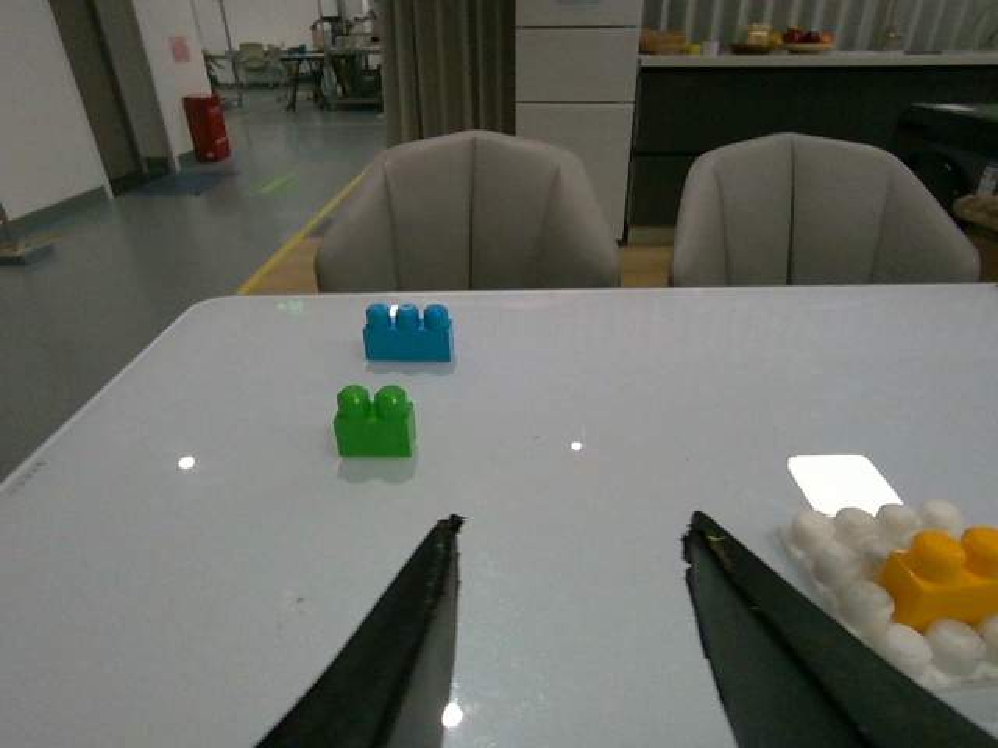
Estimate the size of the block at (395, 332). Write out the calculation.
True size ~ 9.7 cm
Edge pixels: (364, 332), (451, 332)
Size in pixels = 451 - 364 = 87 px
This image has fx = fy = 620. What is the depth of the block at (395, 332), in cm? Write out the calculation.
Depth = focal length * true size / size in pixels = 620 * 9.7 / 87 = 69.1 cm
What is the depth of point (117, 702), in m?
0.35
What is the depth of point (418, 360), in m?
0.70
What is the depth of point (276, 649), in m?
0.38
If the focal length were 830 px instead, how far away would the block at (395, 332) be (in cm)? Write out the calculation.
Depth = focal length * true size / size in pixels = 830 * 9.7 / 87 = 92.5 cm
